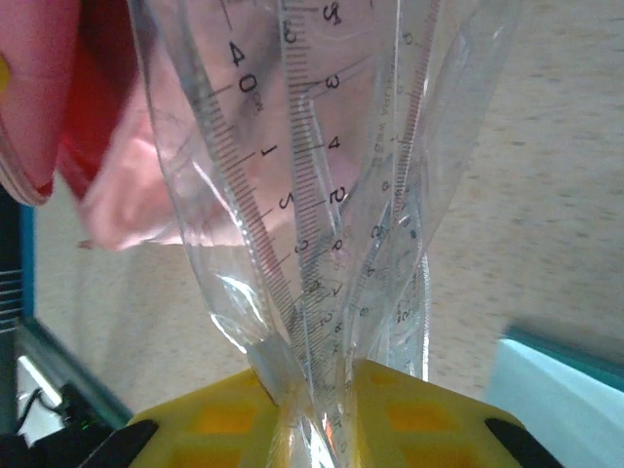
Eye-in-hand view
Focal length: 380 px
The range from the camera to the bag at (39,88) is 21 cm.
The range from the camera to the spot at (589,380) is 17 cm.
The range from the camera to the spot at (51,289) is 57 cm.
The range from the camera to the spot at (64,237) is 53 cm.
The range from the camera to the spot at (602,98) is 17 cm.
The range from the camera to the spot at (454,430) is 6 cm.
